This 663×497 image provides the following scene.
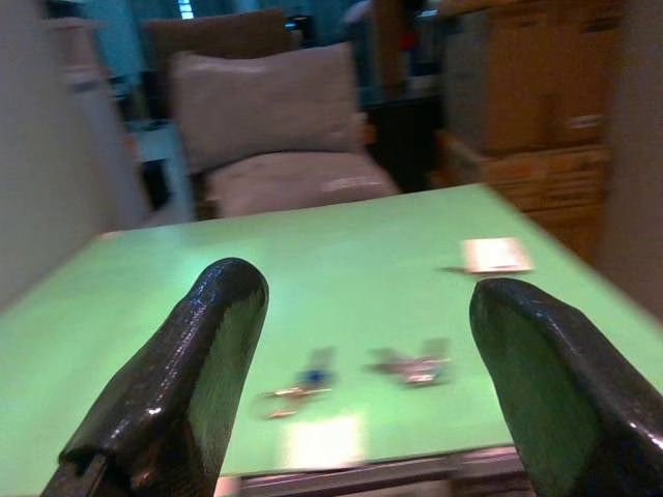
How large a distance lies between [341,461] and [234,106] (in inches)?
31.18

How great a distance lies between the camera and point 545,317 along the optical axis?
0.075m

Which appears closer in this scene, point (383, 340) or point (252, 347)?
point (252, 347)

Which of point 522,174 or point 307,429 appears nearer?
point 307,429

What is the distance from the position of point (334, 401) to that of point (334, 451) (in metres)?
0.042

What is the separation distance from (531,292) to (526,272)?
15.25 inches

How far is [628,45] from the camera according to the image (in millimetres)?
918

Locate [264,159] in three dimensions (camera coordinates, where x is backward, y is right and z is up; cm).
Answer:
(-93.0, -15.0, 20.4)

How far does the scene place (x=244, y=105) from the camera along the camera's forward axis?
893mm

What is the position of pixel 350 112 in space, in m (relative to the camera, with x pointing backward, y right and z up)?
(-0.968, 0.042, 0.323)

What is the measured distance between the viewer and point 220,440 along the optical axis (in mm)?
77

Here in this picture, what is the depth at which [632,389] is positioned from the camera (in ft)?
0.198

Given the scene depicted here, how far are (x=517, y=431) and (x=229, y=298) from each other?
6.3 cm

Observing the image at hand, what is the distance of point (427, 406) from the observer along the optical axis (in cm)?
30.1

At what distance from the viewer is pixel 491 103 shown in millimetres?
998

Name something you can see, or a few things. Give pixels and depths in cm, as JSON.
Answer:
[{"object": "blue tag", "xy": [316, 377], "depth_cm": 33.8}]

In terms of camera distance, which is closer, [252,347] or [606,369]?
[606,369]

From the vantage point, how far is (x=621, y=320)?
0.360 m
